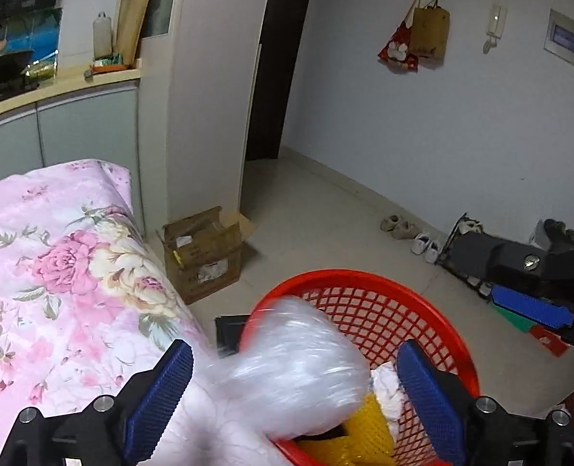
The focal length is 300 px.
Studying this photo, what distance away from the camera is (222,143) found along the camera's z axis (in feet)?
3.26

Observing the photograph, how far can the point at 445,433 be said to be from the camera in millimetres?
60

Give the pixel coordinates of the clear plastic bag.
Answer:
(298, 369)

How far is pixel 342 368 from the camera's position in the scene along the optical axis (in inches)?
5.77

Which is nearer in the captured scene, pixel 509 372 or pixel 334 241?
pixel 509 372

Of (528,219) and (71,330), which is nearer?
(71,330)

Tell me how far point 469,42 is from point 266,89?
143.1cm

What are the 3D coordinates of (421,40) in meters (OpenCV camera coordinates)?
(0.736, -1.113, 1.290)

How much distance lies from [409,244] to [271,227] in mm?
811

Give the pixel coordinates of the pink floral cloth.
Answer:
[3, 285]

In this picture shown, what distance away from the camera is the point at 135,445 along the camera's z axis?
0.183ft

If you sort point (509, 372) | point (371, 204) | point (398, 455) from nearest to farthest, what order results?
point (398, 455) → point (509, 372) → point (371, 204)

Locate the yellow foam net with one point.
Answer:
(356, 447)

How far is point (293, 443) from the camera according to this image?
0.464 ft

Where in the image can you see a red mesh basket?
(366,278)

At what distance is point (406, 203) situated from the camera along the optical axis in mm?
1844

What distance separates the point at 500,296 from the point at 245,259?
1202 millimetres

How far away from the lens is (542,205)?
1178 mm

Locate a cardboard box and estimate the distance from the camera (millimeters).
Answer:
[203,255], 976 millimeters

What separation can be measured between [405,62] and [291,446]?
1.87m

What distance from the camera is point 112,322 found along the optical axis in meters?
0.17

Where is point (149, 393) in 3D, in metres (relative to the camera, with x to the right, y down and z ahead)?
(-0.041, 0.046, 0.072)
